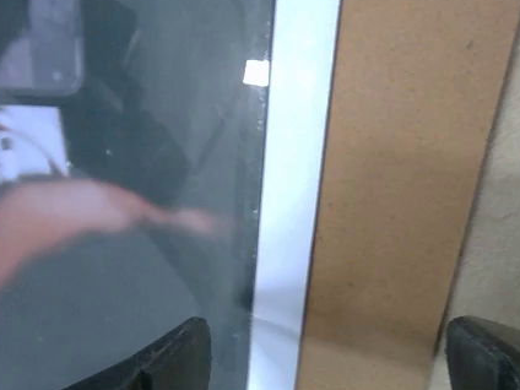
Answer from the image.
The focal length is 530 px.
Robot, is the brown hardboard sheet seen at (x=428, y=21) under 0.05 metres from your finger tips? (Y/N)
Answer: N
